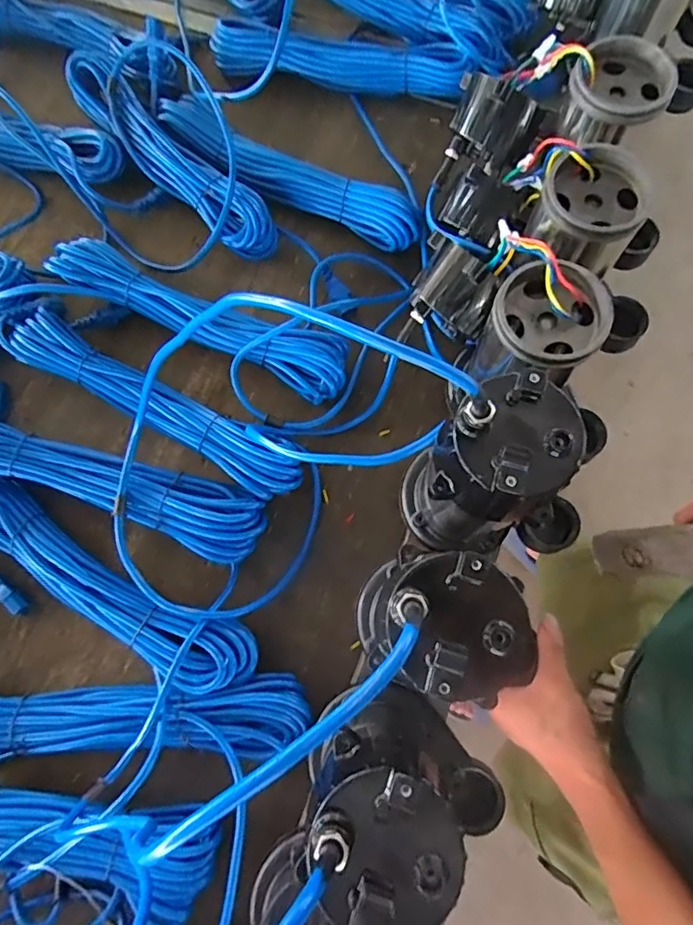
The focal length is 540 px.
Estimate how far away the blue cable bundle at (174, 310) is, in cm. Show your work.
Endpoints: (57, 245), (344, 387)
Real span ≈ 35.8 cm
Apparent span = sqrt((344 - 57)^2 + (387 - 245)^2) = 320 px
Depth = focal length * real span / apparent span = 540 * 35.8 / 320 = 60.4 cm
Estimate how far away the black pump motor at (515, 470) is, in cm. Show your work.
Endpoints: (416, 458), (592, 458)
Real span ≈ 14.1 cm
Apparent span = 592 - 416 = 176 px
Depth = focal length * real span / apparent span = 540 * 14.1 / 176 = 43.3 cm
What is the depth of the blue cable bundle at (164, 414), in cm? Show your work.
Endpoints: (5, 316), (291, 492)
Real span ≈ 36.1 cm
Apparent span = sqrt((291 - 5)^2 + (492 - 316)^2) = 336 px
Depth = focal length * real span / apparent span = 540 * 36.1 / 336 = 58.0 cm
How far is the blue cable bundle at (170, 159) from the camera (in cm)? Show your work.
Endpoints: (67, 58), (275, 251)
Real span ≈ 34.7 cm
Apparent span = sqrt((275 - 67)^2 + (251 - 58)^2) = 284 px
Depth = focal length * real span / apparent span = 540 * 34.7 / 284 = 66.0 cm
